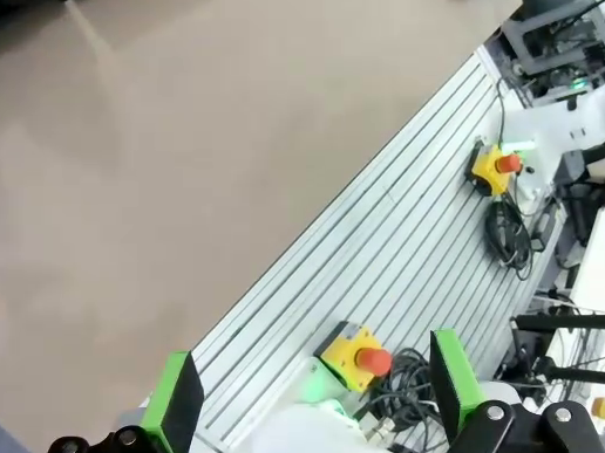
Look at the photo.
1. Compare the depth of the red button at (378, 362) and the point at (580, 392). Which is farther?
The point at (580, 392)
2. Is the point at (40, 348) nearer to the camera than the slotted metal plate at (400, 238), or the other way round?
The point at (40, 348)
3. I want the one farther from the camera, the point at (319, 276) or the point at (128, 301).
The point at (319, 276)
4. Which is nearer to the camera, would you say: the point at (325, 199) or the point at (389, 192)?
The point at (325, 199)
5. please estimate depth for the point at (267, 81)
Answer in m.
0.45 metres
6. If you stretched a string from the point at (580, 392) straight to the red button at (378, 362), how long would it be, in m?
0.83 metres
